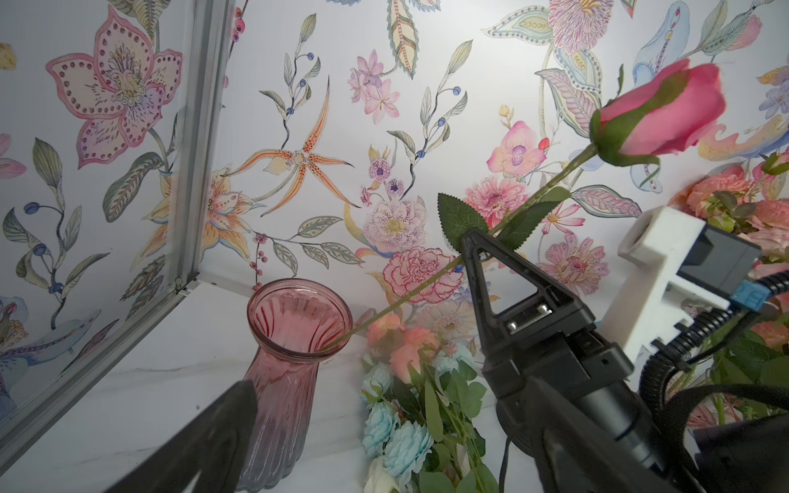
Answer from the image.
[request] Determine the axial distance between the fingertips and the pink vase at [284, 397]. In cm, please. Leave out the unit.
[reply] 11.5
[request] How should I move, left or right, to get my gripper in line with the pink vase at [284, 397]?
[reply] left
